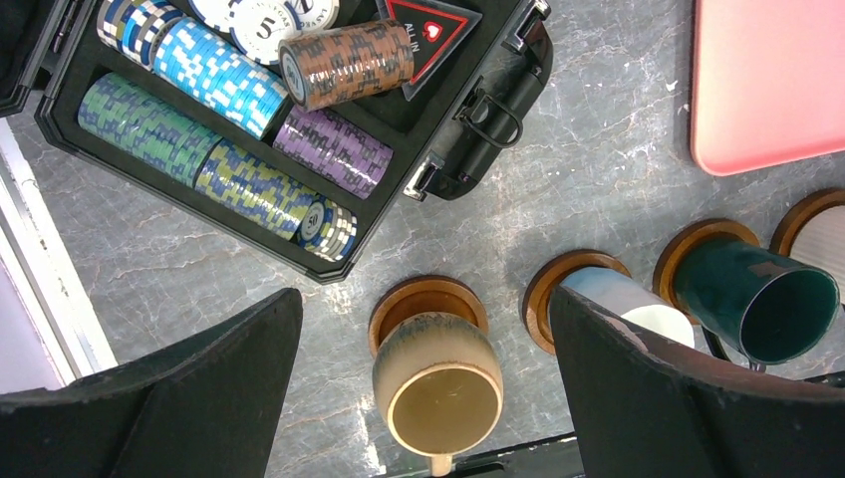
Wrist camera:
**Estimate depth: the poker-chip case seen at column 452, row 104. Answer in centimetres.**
28.4 cm.

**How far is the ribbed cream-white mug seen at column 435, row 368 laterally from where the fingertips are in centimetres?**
Right by 0.7 cm.

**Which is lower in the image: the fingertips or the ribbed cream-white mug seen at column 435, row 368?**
The ribbed cream-white mug seen at column 435, row 368.

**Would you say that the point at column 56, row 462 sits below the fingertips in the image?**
Yes.

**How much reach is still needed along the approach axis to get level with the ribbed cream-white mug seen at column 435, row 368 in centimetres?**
4.0 cm.

